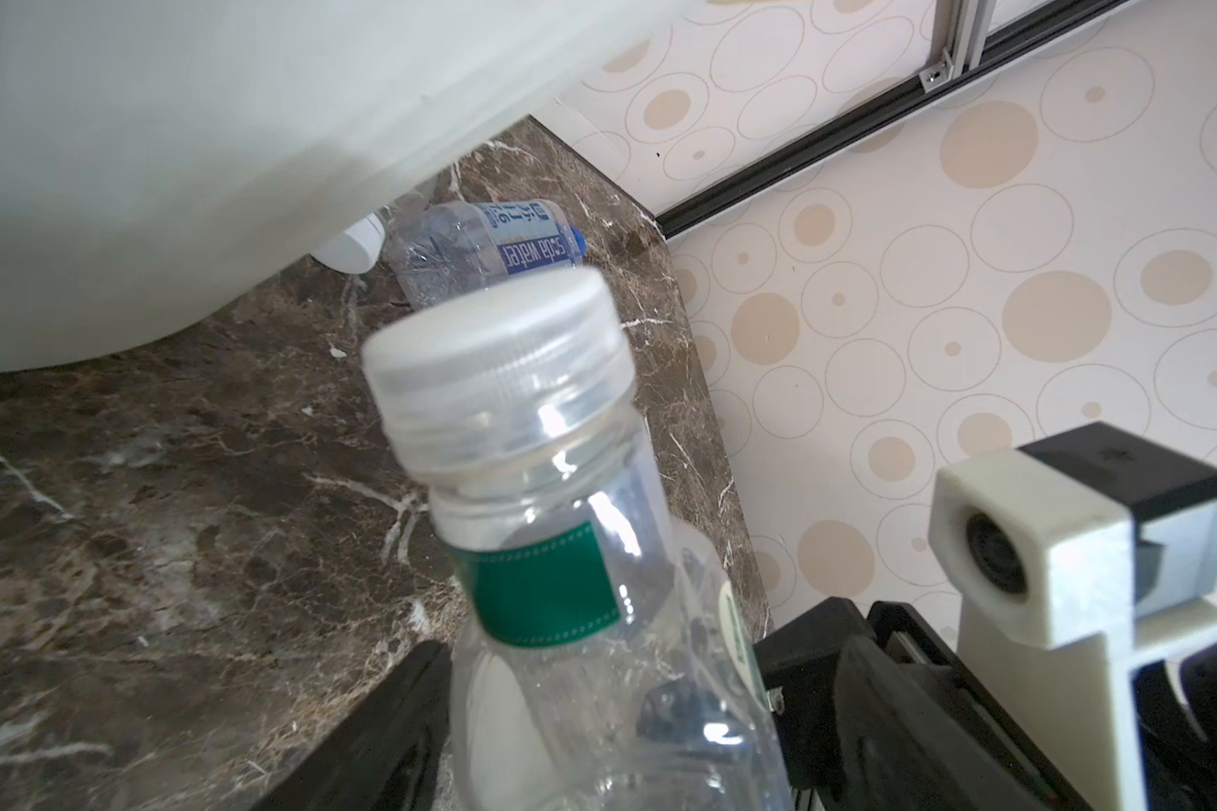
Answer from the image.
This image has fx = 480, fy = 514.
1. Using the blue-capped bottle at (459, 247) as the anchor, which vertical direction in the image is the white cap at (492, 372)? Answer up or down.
down
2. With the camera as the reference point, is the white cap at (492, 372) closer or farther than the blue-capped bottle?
closer
